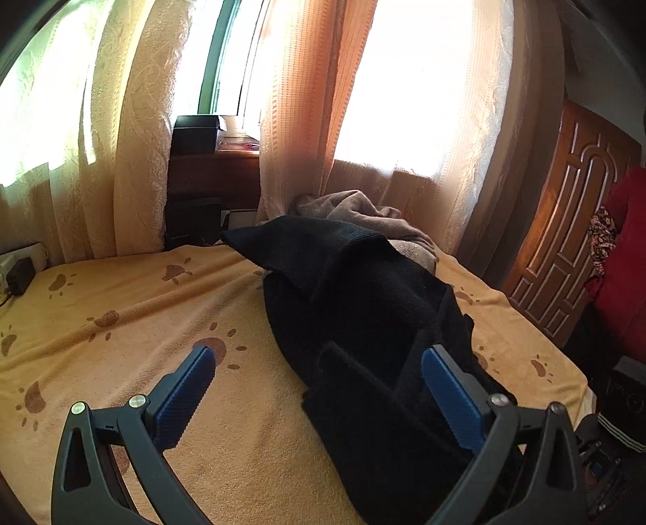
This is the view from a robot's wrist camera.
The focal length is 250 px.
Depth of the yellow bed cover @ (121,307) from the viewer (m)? Approx. 0.247 meters
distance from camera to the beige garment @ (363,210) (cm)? Approx. 40.6 centimeters
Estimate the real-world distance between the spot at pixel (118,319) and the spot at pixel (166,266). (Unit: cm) Approx. 12.3 centimeters
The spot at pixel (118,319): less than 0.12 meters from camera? No
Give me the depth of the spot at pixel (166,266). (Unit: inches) Approx. 13.0 inches
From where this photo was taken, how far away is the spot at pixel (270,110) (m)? Approx. 0.306 meters
